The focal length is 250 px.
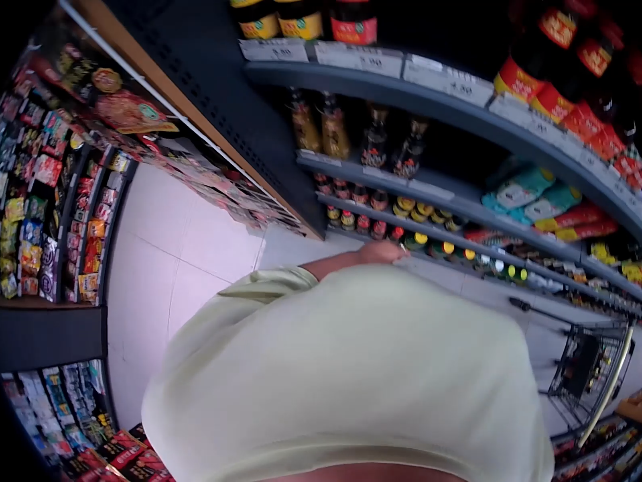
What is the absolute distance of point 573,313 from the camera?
3.135 ft

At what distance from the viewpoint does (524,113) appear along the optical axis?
174mm

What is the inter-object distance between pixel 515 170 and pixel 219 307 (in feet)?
1.745

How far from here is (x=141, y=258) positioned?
1705 mm

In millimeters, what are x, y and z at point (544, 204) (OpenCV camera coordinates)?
(461, -76, 348)

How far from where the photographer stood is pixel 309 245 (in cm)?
154.1

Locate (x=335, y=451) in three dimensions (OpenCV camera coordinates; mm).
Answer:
(4, 119, 100)

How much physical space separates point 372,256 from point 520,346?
330mm

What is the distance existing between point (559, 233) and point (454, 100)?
20.03 inches

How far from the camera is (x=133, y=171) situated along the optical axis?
70.71 inches

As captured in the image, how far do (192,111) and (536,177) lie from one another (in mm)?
534

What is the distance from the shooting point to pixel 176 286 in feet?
5.494

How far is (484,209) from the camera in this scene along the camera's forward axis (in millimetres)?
489

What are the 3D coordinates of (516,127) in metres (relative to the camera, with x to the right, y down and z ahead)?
(0.232, -0.139, 0.202)

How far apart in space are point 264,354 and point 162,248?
199.8cm

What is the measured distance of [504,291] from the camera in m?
1.119

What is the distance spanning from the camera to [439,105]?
241mm
